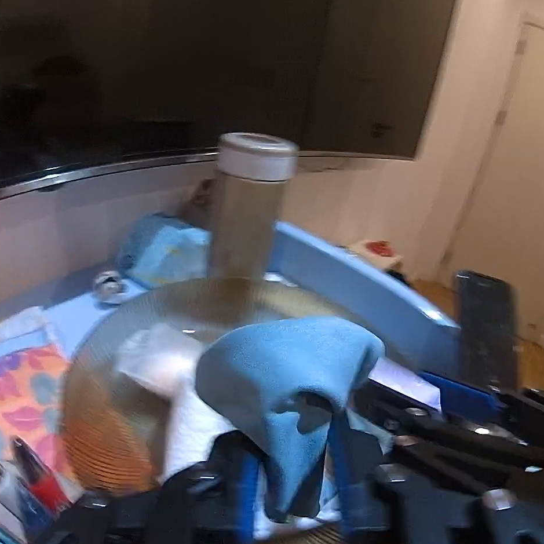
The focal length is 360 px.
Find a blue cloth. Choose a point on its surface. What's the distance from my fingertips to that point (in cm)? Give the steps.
Where the fingertips would meet: at (293, 404), depth ≈ 13.1 cm
Blue cloth: at (276, 379), depth ≈ 9.3 cm
Forward = object depth − fingertip depth = 9.3 − 13.1 = -3.8 cm
Right of the fingertips ≈ -0.4 cm
Down from the fingertips ≈ -1.7 cm
Total distance = √(forward² + right² + down²) = √((-3.8)² + (-0.4)² + (-1.7)²) = 4.2 cm
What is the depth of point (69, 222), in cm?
36.8
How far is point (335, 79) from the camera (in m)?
0.47
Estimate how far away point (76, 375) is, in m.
0.21
